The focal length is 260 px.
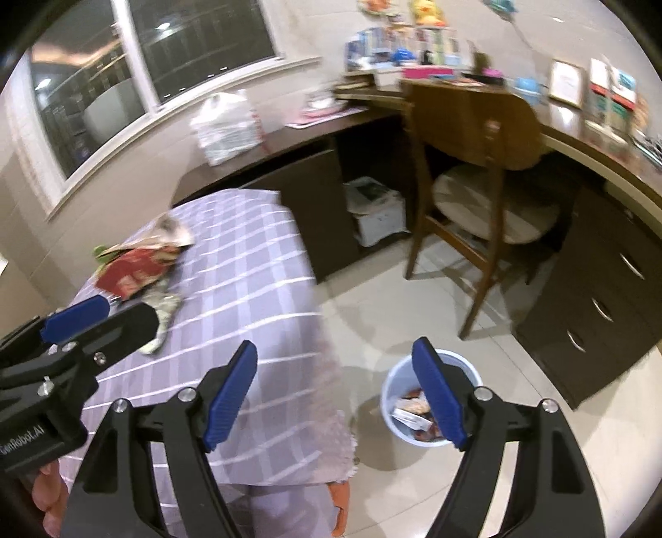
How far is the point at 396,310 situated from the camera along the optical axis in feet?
3.28

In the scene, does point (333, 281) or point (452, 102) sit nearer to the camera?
point (452, 102)

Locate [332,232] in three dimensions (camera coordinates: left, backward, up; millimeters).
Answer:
(3, -1020, 180)

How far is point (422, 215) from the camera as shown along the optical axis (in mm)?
843

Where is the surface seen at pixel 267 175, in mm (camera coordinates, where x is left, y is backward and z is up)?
(212, -754, 327)

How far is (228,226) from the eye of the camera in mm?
321

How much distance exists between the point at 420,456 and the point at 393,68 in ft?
4.63

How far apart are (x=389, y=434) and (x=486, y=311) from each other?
1.969 feet

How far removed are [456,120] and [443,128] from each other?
60mm

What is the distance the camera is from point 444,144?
1.764 feet

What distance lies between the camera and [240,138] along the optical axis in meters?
0.82

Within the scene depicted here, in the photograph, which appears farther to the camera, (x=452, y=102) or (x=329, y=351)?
(x=452, y=102)

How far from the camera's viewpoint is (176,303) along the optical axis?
8.97 inches

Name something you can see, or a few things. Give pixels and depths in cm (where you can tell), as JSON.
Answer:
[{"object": "wastebasket", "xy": [403, 386], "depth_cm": 66.8}, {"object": "table", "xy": [257, 290], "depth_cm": 22.1}, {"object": "chair", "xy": [476, 166]}, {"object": "bin", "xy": [407, 408], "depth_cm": 66.2}]

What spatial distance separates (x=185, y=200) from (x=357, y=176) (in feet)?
3.12

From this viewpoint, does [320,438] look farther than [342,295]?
No

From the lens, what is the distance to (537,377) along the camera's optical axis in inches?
25.06

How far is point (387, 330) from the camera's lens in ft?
3.11
